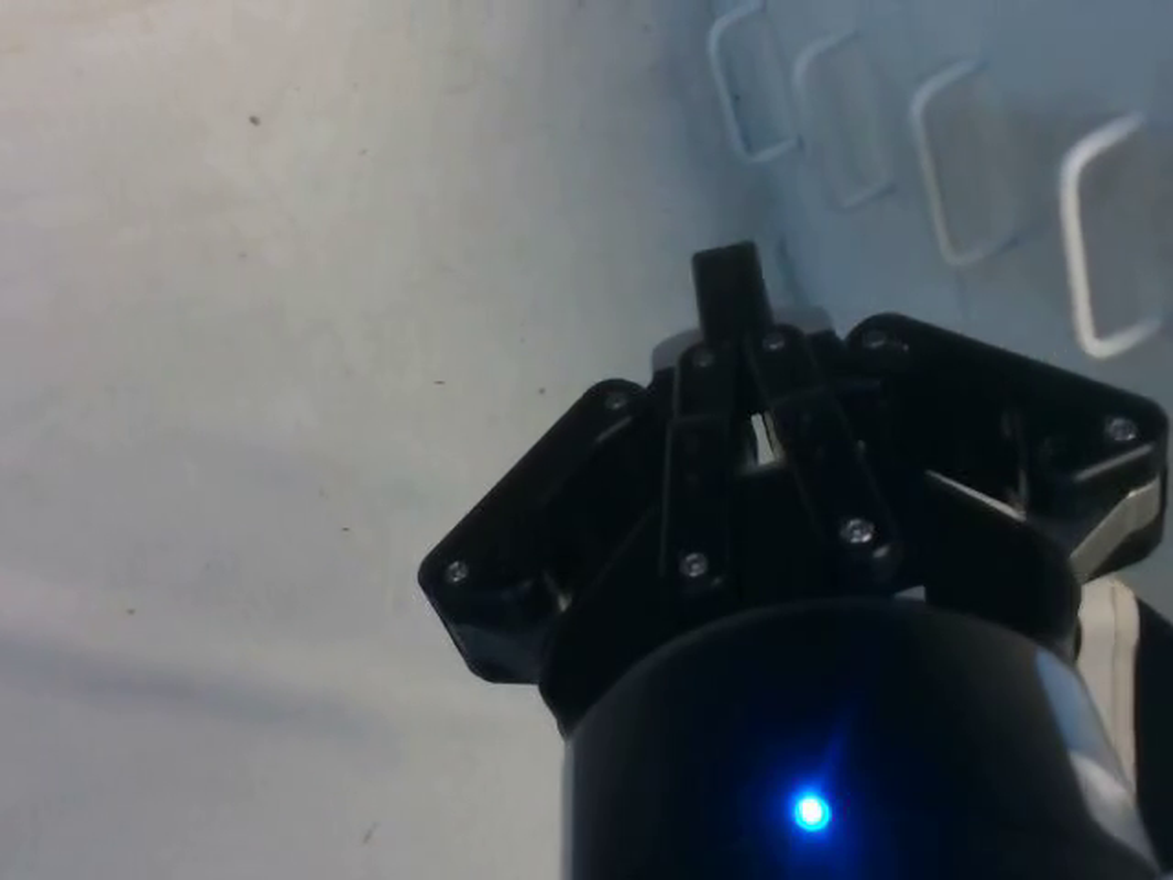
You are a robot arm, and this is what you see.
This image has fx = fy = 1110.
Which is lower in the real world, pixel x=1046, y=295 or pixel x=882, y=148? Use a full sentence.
The one that's lower is pixel x=882, y=148.
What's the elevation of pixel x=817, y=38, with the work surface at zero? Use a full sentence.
Relative to the work surface, the height of pixel x=817, y=38 is 107 mm.
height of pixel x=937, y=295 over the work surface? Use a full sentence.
Measured up from the work surface, pixel x=937, y=295 is at 155 mm.
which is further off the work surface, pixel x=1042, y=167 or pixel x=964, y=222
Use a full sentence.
Of pixel x=1042, y=167 and pixel x=964, y=222, pixel x=1042, y=167 is higher.
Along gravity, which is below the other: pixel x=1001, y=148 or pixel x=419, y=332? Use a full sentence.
The one that's lower is pixel x=419, y=332.
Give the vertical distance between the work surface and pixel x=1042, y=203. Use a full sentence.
Relative to the work surface, the height of pixel x=1042, y=203 is 237 mm.
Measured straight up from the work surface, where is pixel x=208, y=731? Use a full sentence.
Pixel x=208, y=731 is 0 mm above the work surface.
